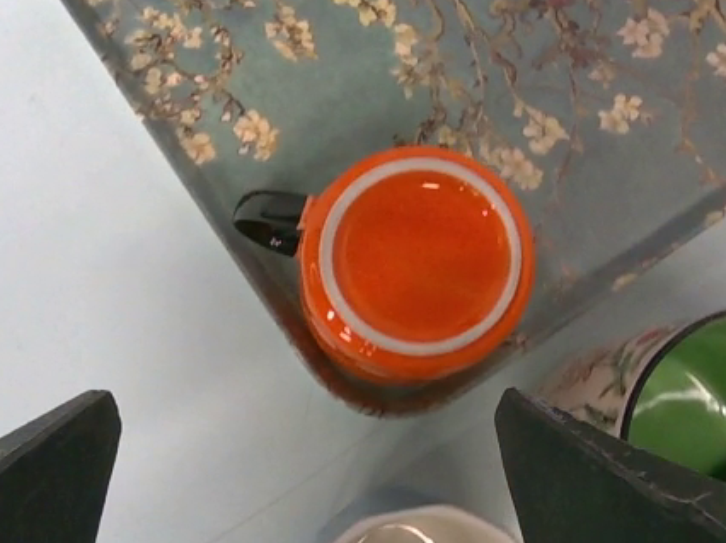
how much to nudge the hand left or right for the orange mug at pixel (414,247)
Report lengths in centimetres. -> 3.8 cm to the right, more or less.
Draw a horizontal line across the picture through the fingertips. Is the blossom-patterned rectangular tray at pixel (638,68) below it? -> No.
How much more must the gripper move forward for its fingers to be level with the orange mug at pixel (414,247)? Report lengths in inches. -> Around 3.5 in to go.
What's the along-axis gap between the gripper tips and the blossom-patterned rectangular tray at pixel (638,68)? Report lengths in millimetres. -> 224 mm forward.
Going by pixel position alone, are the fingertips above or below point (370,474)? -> In the camera image, the fingertips are above point (370,474).
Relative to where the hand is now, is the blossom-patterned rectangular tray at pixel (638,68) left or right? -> That's right.
